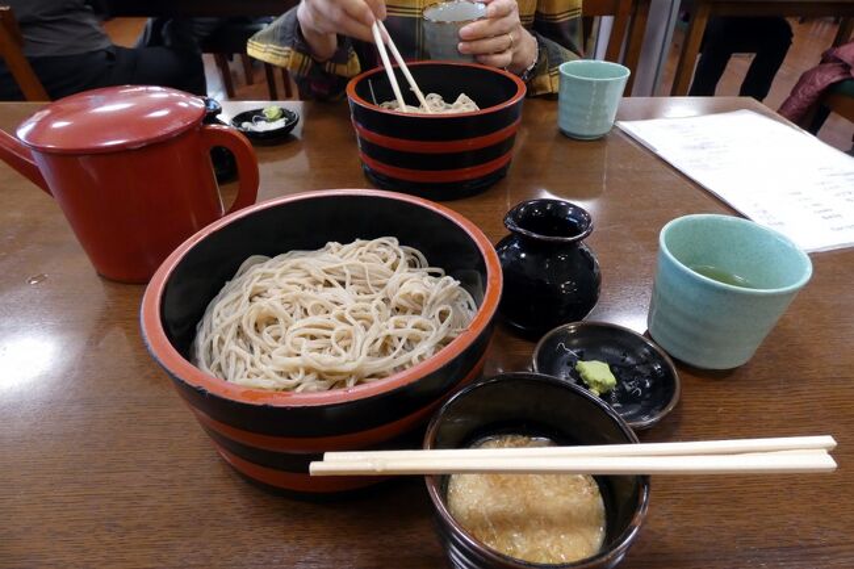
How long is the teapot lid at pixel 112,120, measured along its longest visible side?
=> 118 mm
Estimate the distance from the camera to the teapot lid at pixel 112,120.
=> 382 mm
